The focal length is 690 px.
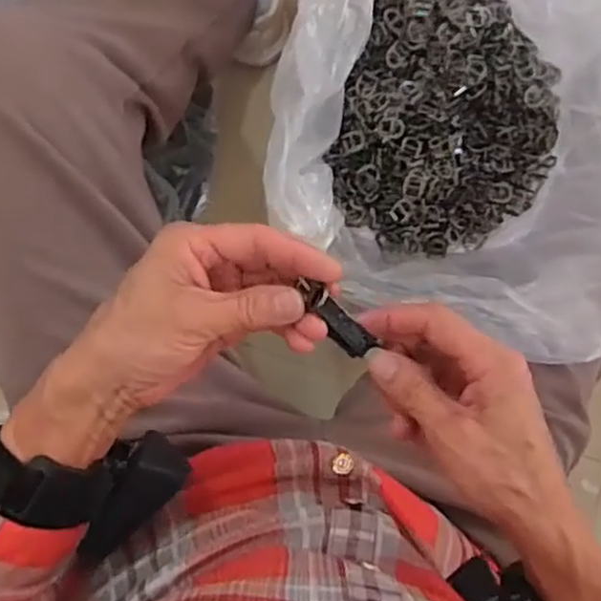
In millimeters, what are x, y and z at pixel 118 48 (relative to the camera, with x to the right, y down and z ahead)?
(-131, -183, 505)

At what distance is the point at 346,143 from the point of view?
1.888 ft

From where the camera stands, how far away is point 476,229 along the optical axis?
59.2 cm

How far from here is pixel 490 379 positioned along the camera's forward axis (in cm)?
31.1

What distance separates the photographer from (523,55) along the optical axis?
22.93 inches

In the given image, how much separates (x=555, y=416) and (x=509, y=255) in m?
0.137

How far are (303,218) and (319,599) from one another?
0.264 meters

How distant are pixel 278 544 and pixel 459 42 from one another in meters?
0.424

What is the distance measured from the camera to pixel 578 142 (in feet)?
1.909

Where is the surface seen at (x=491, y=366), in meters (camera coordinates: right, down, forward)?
(0.088, 0.030, 0.311)

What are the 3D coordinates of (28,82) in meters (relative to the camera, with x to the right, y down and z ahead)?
(-0.170, -0.137, 0.441)

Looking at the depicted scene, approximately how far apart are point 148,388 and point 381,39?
378 millimetres

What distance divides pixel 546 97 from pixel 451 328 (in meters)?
0.349

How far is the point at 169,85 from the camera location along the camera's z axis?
572 mm

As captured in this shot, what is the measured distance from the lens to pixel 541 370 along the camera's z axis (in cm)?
55.1

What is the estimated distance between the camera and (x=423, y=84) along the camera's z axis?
0.579 meters

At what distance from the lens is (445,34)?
56.8 centimetres

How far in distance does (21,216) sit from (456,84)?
0.361m
